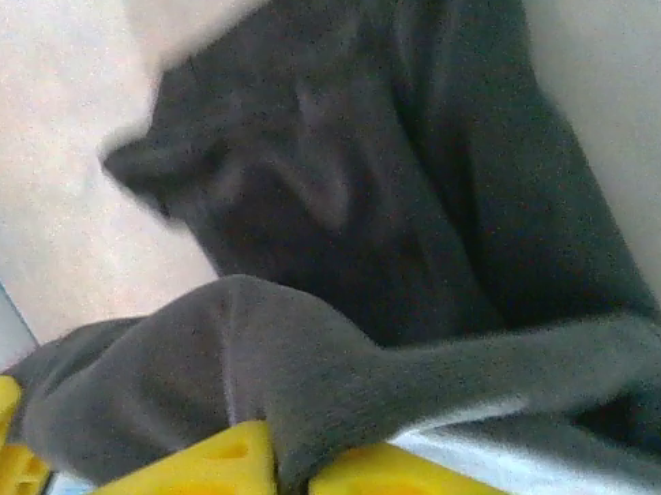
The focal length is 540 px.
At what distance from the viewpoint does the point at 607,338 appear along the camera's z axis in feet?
0.583

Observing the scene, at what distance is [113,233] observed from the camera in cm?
39.1

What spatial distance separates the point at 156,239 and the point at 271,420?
0.997ft

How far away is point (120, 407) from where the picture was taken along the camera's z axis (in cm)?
15.3

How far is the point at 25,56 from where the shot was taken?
1.142 feet

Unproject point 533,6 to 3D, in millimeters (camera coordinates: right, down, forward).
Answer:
(66, -79, 182)

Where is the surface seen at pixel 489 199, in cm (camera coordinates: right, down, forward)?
(5.8, -1.7, 20.1)

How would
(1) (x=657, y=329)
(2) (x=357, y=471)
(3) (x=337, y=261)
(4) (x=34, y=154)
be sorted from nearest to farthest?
(2) (x=357, y=471) → (1) (x=657, y=329) → (3) (x=337, y=261) → (4) (x=34, y=154)

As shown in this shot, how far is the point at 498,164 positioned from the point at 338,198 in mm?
72

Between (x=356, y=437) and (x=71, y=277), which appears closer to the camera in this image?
(x=356, y=437)

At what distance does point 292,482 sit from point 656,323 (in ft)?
0.576

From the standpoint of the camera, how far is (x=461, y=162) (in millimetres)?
205

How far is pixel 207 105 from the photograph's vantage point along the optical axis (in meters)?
0.268

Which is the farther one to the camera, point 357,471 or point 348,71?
point 348,71

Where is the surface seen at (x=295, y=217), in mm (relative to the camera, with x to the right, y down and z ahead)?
(-18, -15, 260)

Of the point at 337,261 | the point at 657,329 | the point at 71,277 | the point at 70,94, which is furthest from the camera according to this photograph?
the point at 71,277

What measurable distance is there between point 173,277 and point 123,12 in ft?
0.578

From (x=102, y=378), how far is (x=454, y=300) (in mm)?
135

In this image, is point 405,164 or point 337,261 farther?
point 337,261

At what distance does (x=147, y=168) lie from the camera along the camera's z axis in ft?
1.004

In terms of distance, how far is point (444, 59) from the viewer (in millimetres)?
191

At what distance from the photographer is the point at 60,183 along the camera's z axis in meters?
0.400
